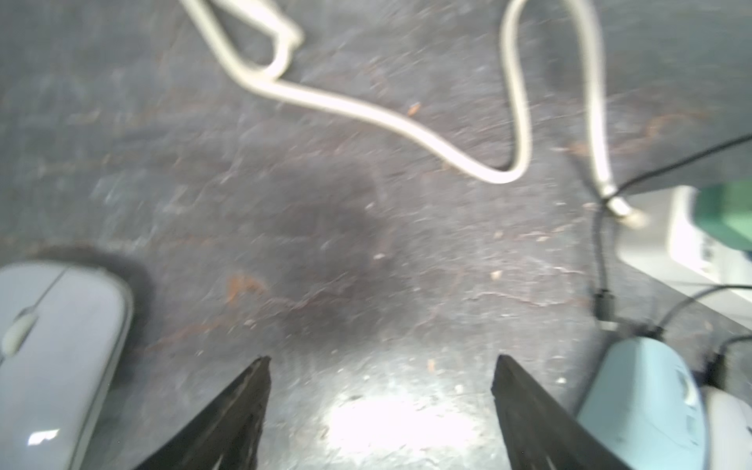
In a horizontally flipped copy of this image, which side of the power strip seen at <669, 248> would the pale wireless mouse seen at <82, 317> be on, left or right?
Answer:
Right
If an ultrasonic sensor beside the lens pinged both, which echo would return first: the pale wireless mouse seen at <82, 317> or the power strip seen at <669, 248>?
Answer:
The pale wireless mouse
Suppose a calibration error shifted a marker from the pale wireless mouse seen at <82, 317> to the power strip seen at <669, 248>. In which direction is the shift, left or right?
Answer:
Right
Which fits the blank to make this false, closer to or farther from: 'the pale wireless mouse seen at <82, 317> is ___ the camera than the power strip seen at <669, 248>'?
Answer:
Farther from
